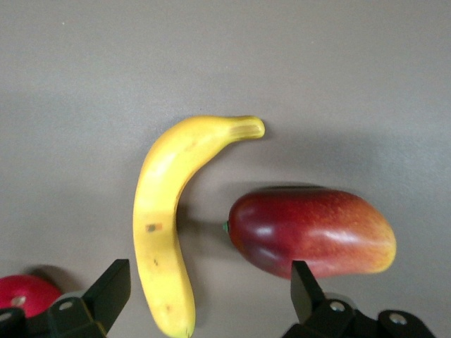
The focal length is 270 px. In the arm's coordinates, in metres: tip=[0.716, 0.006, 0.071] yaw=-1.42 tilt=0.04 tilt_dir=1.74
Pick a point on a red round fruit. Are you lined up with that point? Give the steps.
Red round fruit: pixel (21, 295)
Going straight down, the gripper lands at: (219, 236)
Gap right in the image ≈ -0.149 m
Gap up in the image ≈ -0.032 m
Image right, in the arm's axes = (cos(yaw), sin(yaw)) = (cos(-1.42), sin(-1.42)) = (0.150, -0.989)
Image up, in the arm's axes = (-sin(yaw), cos(yaw)) = (0.989, 0.150)
Move = gap right × image right + gap up × image up = -0.149 × (0.150, -0.989) + (-0.032) × (0.989, 0.150) = (-0.054, 0.143) m
New position = tip + move = (0.716, 0.006) + (-0.054, 0.143) = (0.662, 0.149) m
Length of the move = √((-0.054)² + 0.143²) = 0.153 m
Lined up (within 0.02 m)? 0.153 ≥ 0.02, so no
